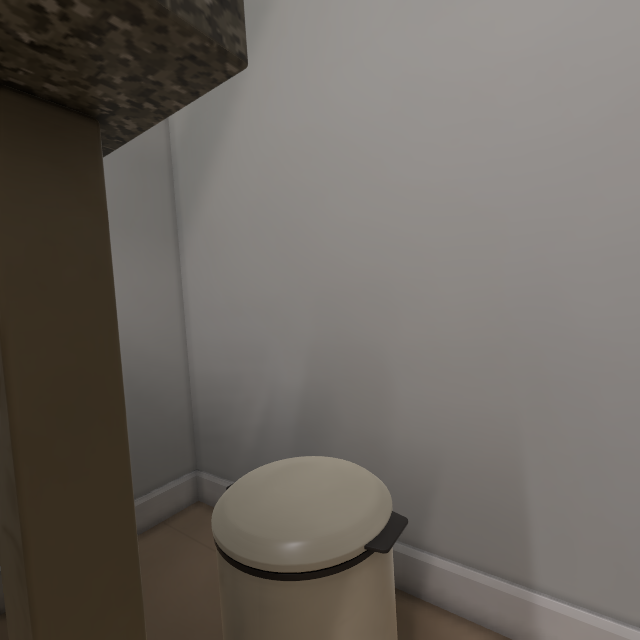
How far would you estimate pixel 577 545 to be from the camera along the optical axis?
1.927 feet

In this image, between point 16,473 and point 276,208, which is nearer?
point 16,473

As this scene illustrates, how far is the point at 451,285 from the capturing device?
26.44 inches

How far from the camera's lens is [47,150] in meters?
0.13

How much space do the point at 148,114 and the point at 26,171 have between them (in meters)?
0.05

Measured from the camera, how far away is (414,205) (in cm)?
70.0

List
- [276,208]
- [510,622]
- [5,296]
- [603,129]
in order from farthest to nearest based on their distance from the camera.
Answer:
[276,208] → [510,622] → [603,129] → [5,296]

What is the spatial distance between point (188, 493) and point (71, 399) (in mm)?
1191

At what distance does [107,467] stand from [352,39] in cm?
90.4

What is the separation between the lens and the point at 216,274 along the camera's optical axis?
1.06 meters

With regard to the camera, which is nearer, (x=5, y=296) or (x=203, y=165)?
(x=5, y=296)

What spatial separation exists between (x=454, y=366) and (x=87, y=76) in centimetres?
67.5

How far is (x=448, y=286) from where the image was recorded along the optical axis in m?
0.68

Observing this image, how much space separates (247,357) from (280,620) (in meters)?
0.68

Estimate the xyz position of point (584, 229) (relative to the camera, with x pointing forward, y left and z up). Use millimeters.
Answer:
(550, -412, 141)

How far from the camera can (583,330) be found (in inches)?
22.07

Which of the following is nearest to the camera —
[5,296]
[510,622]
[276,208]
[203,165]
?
[5,296]

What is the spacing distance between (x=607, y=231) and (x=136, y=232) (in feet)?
3.64

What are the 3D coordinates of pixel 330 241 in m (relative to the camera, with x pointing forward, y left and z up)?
(0.820, -0.024, 0.182)

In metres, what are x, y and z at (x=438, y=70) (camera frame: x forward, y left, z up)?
(0.655, -0.220, 0.463)

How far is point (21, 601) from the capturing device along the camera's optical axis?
0.13m

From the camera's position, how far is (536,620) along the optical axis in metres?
0.62
